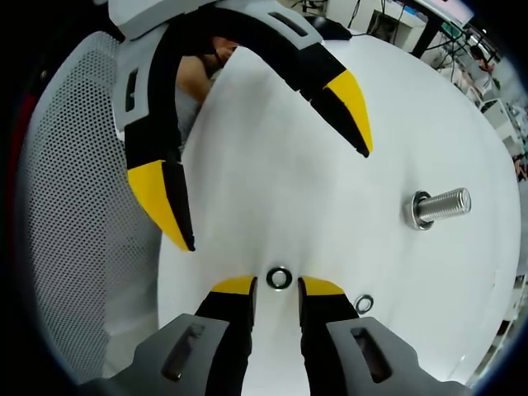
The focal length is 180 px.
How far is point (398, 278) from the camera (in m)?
0.11
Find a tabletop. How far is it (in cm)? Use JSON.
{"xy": [272, 181], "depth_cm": 13.2}
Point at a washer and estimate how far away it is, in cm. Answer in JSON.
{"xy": [280, 277], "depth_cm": 11.8}
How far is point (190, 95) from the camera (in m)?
0.15
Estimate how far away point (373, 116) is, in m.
0.14
